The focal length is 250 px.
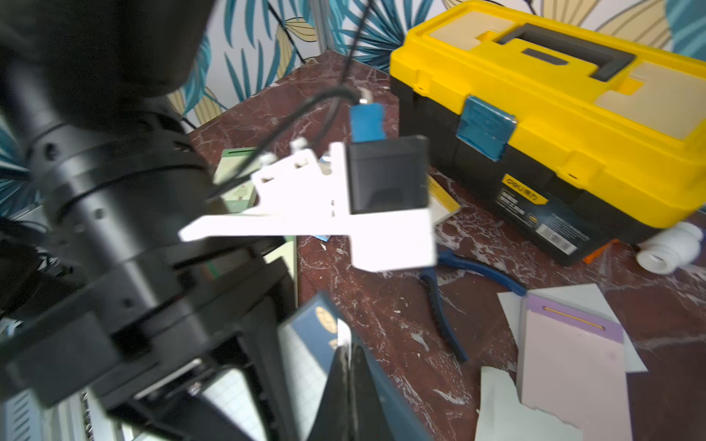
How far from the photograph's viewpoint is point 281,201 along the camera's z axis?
0.339 ft

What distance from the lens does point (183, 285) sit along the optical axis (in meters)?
0.070

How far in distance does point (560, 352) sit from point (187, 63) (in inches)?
15.51

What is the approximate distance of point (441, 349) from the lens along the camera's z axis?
11.86 inches

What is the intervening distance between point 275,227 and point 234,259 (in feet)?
0.069

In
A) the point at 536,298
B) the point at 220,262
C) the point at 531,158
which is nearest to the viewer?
the point at 220,262

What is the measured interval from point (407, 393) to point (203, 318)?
0.949 ft

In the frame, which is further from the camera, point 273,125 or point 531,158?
point 273,125

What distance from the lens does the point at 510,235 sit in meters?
0.366

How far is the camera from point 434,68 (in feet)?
1.084

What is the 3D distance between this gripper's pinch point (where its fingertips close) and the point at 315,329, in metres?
0.016

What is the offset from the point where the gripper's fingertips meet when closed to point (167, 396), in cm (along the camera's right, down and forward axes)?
(-7.0, 1.5, 0.1)

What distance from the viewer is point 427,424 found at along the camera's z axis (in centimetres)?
26.7

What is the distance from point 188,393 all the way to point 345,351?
7.4 cm

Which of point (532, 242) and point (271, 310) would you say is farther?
point (532, 242)

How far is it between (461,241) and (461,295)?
7.8 cm

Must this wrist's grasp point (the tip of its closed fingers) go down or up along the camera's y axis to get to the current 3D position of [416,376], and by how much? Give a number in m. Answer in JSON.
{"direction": "down", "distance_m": 0.124}

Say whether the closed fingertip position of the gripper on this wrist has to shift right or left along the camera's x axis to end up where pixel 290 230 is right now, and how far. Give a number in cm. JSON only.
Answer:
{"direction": "left", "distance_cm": 2.1}

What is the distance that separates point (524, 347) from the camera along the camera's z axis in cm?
27.9

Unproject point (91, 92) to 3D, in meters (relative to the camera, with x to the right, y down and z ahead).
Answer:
(-0.080, -0.036, 0.078)

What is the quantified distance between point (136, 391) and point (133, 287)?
0.051m

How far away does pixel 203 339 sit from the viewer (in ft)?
0.222

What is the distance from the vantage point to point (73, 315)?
0.206 feet

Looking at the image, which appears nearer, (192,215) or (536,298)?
(192,215)

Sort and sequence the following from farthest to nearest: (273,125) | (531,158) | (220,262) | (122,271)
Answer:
(273,125)
(531,158)
(220,262)
(122,271)

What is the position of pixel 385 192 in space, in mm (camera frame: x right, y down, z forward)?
(14, -8, 89)

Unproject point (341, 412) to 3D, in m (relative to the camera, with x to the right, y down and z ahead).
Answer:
(-0.001, 0.047, 0.065)
